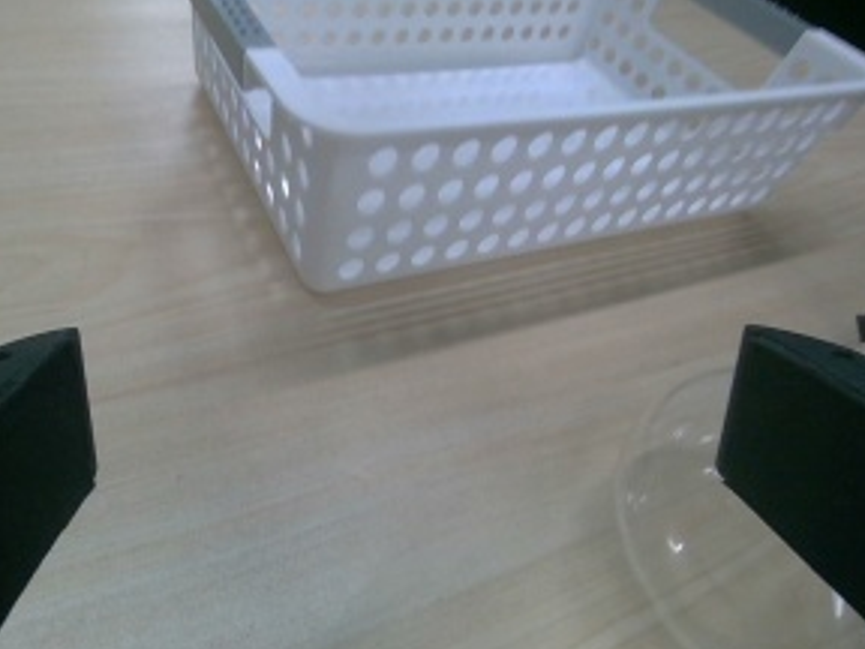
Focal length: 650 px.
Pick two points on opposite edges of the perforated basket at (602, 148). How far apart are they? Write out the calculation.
Real size ≈ 25.7 cm
Edge pixels: (220, 118), (845, 118)
Apparent size = 845 − 220 = 625 px
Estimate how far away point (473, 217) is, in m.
0.223
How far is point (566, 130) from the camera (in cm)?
20.3
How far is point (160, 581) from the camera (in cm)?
15.8
